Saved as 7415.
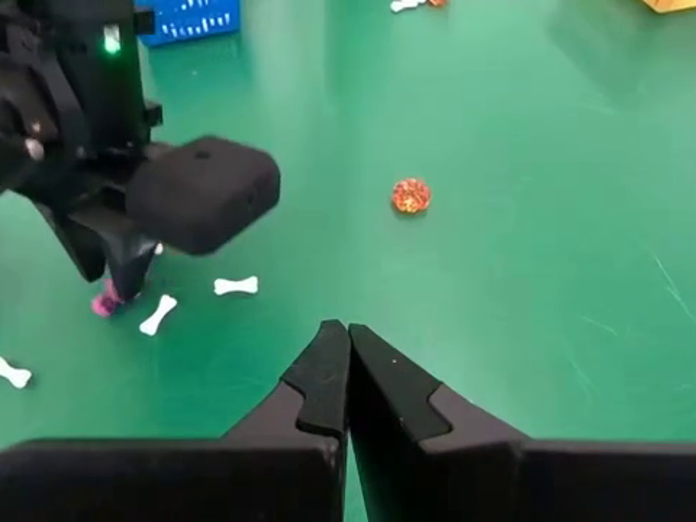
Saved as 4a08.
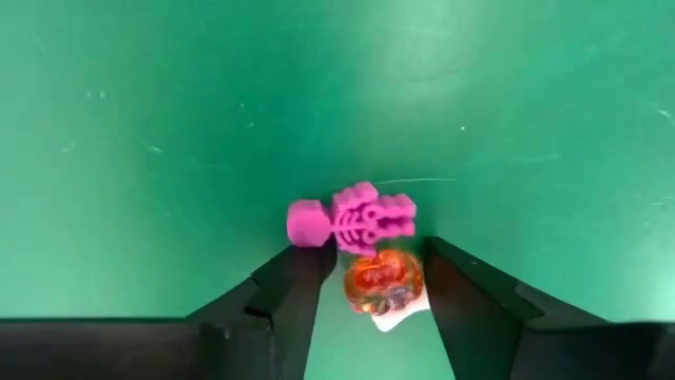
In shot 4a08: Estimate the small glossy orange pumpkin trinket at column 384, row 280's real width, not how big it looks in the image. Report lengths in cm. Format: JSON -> {"answer_cm": 2.2}
